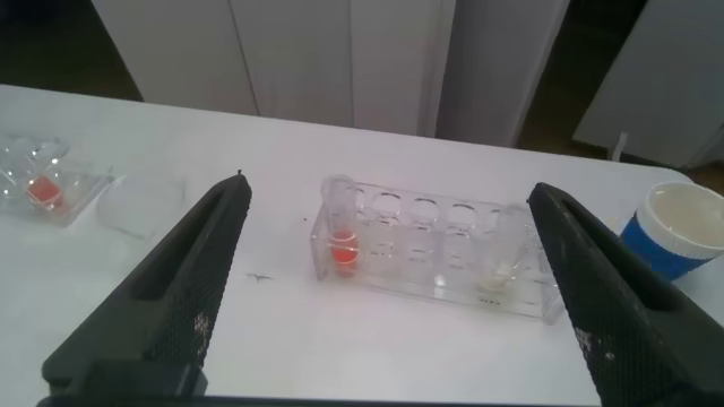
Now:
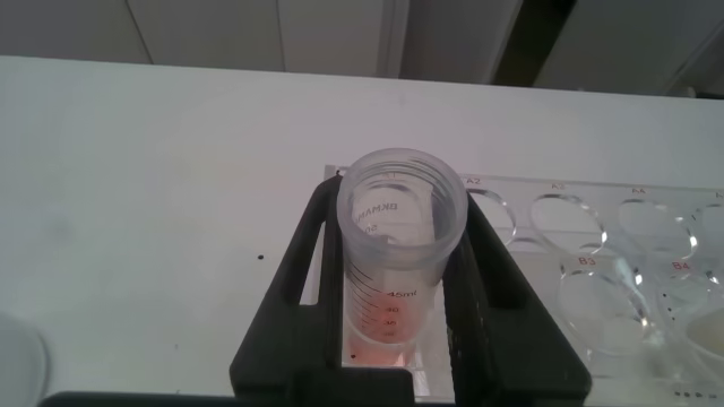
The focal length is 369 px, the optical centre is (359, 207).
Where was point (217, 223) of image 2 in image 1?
[285, 201]
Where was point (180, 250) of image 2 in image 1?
[267, 211]
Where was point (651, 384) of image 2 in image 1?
[463, 290]
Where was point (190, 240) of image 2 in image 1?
[272, 208]
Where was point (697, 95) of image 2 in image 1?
out of view
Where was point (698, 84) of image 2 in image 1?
out of view
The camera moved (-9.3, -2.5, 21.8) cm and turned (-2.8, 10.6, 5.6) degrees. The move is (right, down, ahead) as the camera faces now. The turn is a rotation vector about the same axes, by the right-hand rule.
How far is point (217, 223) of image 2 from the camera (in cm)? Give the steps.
In image 1: (285, 201)
Lens distortion: small
Without the rotation = (285, 201) rotated by (2.8, -10.6, -5.6) degrees = (209, 193)
Shift in y = 193 - 223 = -30 px
Pixels from centre = 193 - 207 = -14 px
Depth = (focal length * move down - pixels from centre * move ahead) / shift = (369 * (-2.5) - (-14) * 21.8) / (-30) = (-922.5 - (-305.2)) / (-30) = -617.3 / (-30) = 20.6 cm
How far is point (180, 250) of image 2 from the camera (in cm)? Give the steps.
In image 1: (267, 211)
Lens distortion: small
Without the rotation = (267, 211) rotated by (2.8, -10.6, -5.6) degrees = (190, 206)
Shift in y = 206 - 250 = -44 px
Pixels from centre = 206 - 207 = -1 px
Depth = (focal length * move down - pixels from centre * move ahead) / shift = (369 * (-2.5) - (-1) * 21.8) / (-44) = (-922.5 - (-21.8)) / (-44) = -900.7 / (-44) = 20.5 cm
